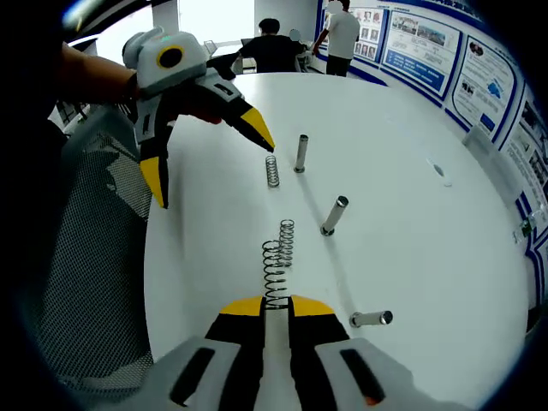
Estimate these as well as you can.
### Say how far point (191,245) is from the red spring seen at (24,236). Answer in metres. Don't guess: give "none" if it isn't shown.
none

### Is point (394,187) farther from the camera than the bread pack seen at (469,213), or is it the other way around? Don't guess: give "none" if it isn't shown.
none

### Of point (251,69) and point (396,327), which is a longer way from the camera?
Point (251,69)

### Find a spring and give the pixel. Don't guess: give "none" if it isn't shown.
(274,272)

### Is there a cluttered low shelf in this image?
No

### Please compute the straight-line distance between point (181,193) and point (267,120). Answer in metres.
0.232 metres

